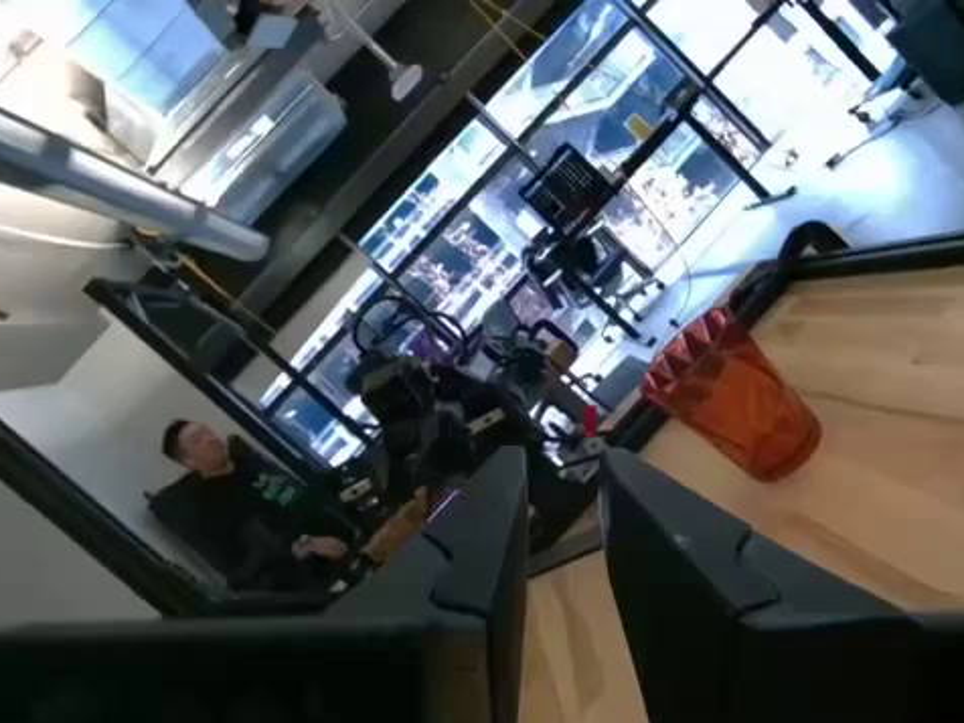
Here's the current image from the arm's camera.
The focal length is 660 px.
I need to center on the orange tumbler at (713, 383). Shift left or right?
Going by the photo, right.
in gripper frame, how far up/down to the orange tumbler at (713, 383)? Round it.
Go 5 inches down.
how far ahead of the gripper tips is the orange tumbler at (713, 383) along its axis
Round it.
Still 13 inches.
